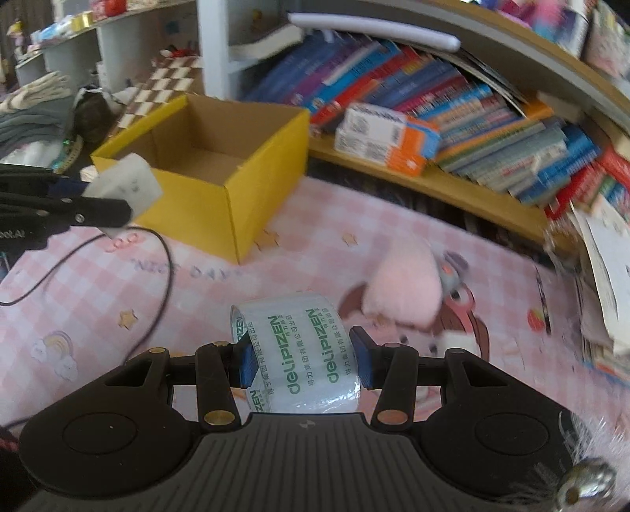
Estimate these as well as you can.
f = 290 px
Report the depth value at the point at (492, 175). Use centimeters.
Answer:
41.4 cm
Estimate how far from the lens the point at (123, 294) is. Use centimeters.
Answer:
31.1 cm
the block at (126, 185) vs the point at (305, 393), which is further away
Answer:
The block at (126, 185)
What's the difference between how far the point at (411, 325) is and how far the point at (362, 356) is from the camera in centimeters?
Answer:
20.8 cm
